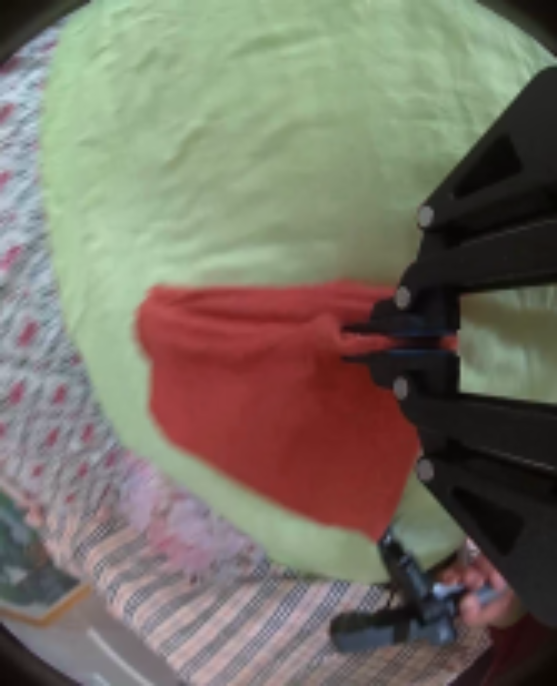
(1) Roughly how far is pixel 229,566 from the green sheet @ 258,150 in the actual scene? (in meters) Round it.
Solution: about 0.79 meters
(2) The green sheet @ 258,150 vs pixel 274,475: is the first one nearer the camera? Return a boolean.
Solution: true
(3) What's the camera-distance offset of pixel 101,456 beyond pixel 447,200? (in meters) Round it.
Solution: about 0.45 meters
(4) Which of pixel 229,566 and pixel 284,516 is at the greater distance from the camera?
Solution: pixel 229,566
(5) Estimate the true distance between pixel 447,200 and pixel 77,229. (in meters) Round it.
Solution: about 0.42 meters
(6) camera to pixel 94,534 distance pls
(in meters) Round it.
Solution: about 0.44 meters
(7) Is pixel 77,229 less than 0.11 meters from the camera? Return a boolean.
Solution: false
